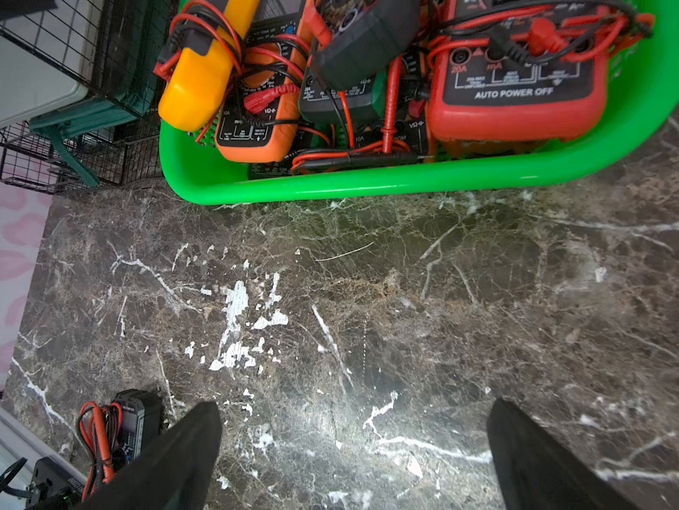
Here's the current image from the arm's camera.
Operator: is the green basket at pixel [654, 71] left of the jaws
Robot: no
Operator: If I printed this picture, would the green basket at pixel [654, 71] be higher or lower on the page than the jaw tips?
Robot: higher
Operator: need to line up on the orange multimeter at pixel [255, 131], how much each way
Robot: left by 8.6 centimeters; up by 6.7 centimeters
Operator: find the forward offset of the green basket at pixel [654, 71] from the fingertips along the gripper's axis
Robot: approx. 10.3 centimeters
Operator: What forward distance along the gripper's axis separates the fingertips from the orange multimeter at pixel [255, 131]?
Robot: approx. 20.1 centimeters
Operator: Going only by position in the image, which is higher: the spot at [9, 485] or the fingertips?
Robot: the fingertips
